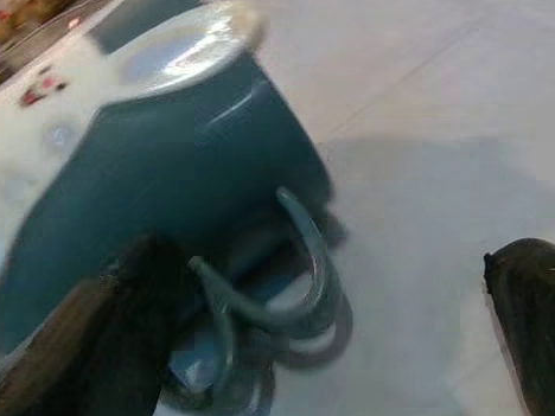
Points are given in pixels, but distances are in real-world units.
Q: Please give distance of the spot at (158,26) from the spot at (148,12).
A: 0.8 centimetres
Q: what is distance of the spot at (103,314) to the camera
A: 6.9 centimetres
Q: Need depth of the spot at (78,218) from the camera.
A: 10.3 centimetres
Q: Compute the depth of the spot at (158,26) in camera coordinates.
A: 11.6 centimetres
